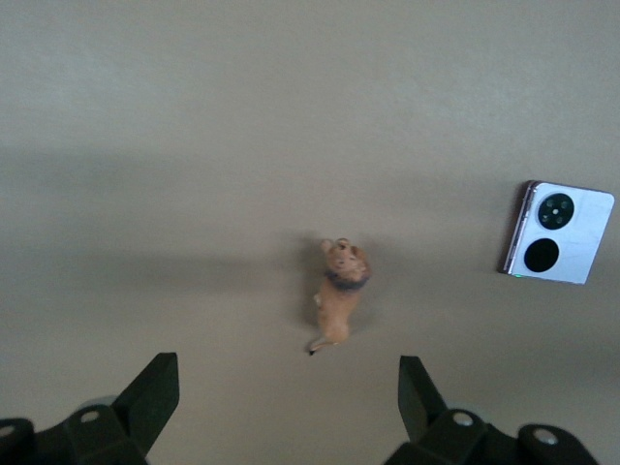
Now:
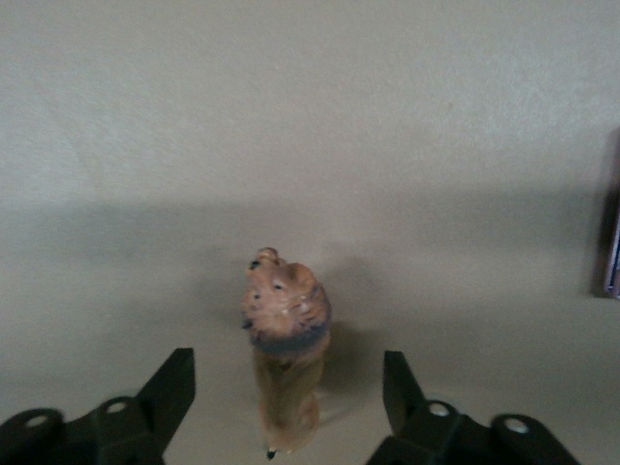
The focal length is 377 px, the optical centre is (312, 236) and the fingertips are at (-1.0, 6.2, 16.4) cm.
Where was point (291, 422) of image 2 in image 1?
[341, 326]
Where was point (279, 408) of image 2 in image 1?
[337, 318]
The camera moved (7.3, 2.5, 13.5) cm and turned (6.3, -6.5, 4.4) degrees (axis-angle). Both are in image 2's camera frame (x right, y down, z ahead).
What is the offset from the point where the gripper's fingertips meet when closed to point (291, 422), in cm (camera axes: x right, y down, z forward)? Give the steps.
Match in image 1: (341, 326)
Lens distortion: small
With the camera's turn undone = (341, 326) rotated by (-6.3, 6.5, -4.4) degrees = (395, 369)
Shift in x = 395 - 291 = 104 px
Pixels from centre = 395 - 312 = 83 px
Depth = (focal length * move right - pixels from centre * move ahead) / shift = (377 * 7.3 - 83 * 13.5) / 104 = (2752.1 - 1120.5) / 104 = 1631.6 / 104 = 15.7 cm
Right of the camera = (x - centre x) * depth / focal length = (291 - 312) * 15.7 / 377 = -0.9 cm
Down from the camera = (y - centre y) * depth / focal length = (422 - 236) * 15.7 / 377 = 7.7 cm
Offset = (right, down, depth) - fingertips = (-0.9, 7.7, 15.7) - (-1.0, 6.2, 16.4) = (0.1, 1.5, -0.7) cm
Would closing now pinch that exact spot? maybe
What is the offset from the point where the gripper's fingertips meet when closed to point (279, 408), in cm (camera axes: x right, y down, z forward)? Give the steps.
Match in image 1: (337, 318)
Lens distortion: small
With the camera's turn undone = (337, 318) rotated by (-6.3, 6.5, -4.4) degrees = (390, 360)
Shift in x = 390 - 279 = 111 px
Pixels from centre = 390 - 312 = 78 px
Depth = (focal length * move right - pixels from centre * move ahead) / shift = (377 * 7.3 - 78 * 13.5) / 111 = (2752.1 - 1053) / 111 = 1699.1 / 111 = 15.3 cm
Right of the camera = (x - centre x) * depth / focal length = (279 - 312) * 15.3 / 377 = -1.3 cm
Down from the camera = (y - centre y) * depth / focal length = (408 - 236) * 15.3 / 377 = 7.0 cm
Offset = (right, down, depth) - fingertips = (-1.3, 7.0, 15.3) - (-1.0, 6.2, 16.4) = (-0.3, 0.8, -1.1) cm
Would closing now pinch that exact spot? yes
